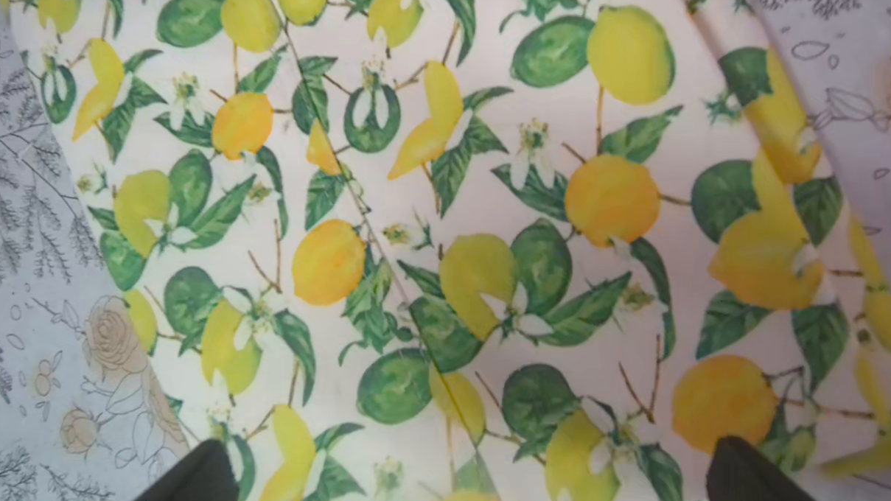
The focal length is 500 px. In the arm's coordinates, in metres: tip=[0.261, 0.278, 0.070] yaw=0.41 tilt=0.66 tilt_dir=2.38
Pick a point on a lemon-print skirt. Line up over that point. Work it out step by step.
Lemon-print skirt: pixel (483, 240)
Spot straight below the gripper: (512, 404)
Gap right in the image ≈ -0.007 m
Gap up in the image ≈ 0.042 m
Image right, in the arm's axes = (cos(yaw), sin(yaw)) = (cos(0.41), sin(0.41)) = (0.917, 0.399)
Image up, in the arm's axes = (-sin(yaw), cos(yaw)) = (-0.399, 0.917)
Move = gap right * image right + gap up * image up = -0.007 * (0.917, 0.399) + 0.042 * (-0.399, 0.917) = (-0.023, 0.036) m
Target = tip + move = (0.261, 0.278) + (-0.023, 0.036) = (0.238, 0.314) m
Length of the move = sqrt((-0.023)^2 + 0.036^2) = 0.043 m
Lined up to begin with (within 0.02 m)? 0.043 >= 0.02, so no
